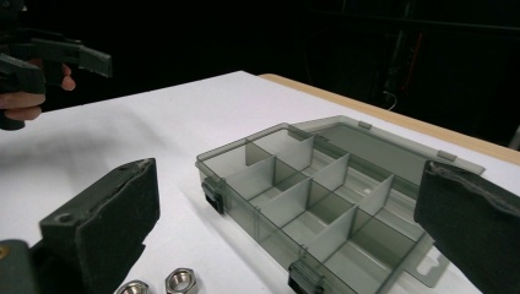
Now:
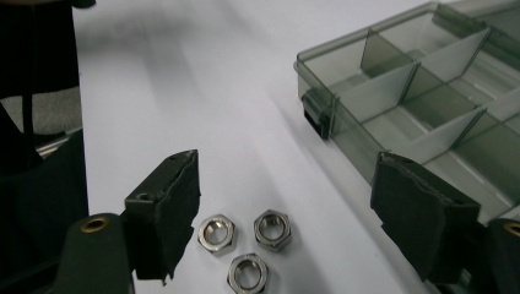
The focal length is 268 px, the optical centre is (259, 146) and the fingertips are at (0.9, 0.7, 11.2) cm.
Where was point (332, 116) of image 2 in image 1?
[224, 194]
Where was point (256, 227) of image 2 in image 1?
[167, 283]
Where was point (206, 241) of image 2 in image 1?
out of view
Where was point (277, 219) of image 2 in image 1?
[185, 275]
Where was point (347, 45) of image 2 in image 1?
[232, 150]
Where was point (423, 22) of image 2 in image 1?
[282, 135]
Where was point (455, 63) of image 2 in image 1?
[302, 157]
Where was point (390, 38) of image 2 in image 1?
[261, 145]
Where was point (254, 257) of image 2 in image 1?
out of view
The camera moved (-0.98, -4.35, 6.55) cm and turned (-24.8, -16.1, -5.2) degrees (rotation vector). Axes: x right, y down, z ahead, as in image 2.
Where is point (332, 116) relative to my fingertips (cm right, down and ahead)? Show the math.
In image 1: (224, 194)
Lens distortion: small
Corrected for the turn = (224, 194) rotated by (24.8, 16.1, 5.2) degrees = (302, 75)
Disparity in y = 75 - 116 = -41 px
Pixels from centre = 75 - 146 = -71 px
Depth = (focal length × move down - pixels from centre × move ahead) / disparity = (268 × (-4.35) - (-71) × 6.55) / (-41) = (-1165.8 - (-465.05)) / (-41) = -700.75 / (-41) = 17.1 cm
Right of the camera = (x - centre x) × depth / focal length = (332 - 259) × 17.1 / 268 = 4.7 cm
Down from the camera = (y - centre y) × depth / focal length = (116 - 146) × 17.1 / 268 = -1.9 cm
From the fingertips = (right, down, depth) - fingertips = (4.7, -1.9, 17.1) - (0.9, 0.7, 11.2) = (3.8, -2.6, 5.9) cm
Between the fingers? no
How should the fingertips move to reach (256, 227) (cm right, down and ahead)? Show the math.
In image 1: (167, 283)
Lens distortion: small
Corrected for the turn = (167, 283) rotated by (24.8, 16.1, 5.2) degrees = (246, 149)
Disparity in y = 149 - 227 = -78 px
Pixels from centre = 149 - 146 = 3 px
Depth = (focal length × move down - pixels from centre × move ahead) / disparity = (268 × (-4.35) - 3 × 6.55) / (-78) = (-1165.8 - 19.65) / (-78) = -1185.45 / (-78) = 15.2 cm
Right of the camera = (x - centre x) × depth / focal length = (256 - 259) × 15.2 / 268 = -0.2 cm
Down from the camera = (y - centre y) × depth / focal length = (227 - 146) × 15.2 / 268 = 4.6 cm
From the fingertips = (right, down, depth) - fingertips = (-0.2, 4.6, 15.2) - (0.9, 0.7, 11.2) = (-1.1, 3.9, 4.0) cm
Between the fingers? no
